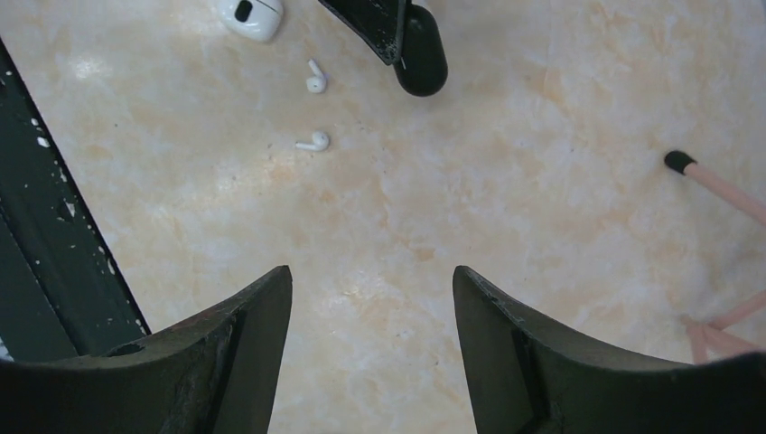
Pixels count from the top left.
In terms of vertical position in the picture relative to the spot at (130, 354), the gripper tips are further up.
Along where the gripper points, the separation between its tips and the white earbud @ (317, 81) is 24.7 cm.
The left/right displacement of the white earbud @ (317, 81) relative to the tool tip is 5.6 cm left.
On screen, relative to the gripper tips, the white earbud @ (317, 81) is higher.
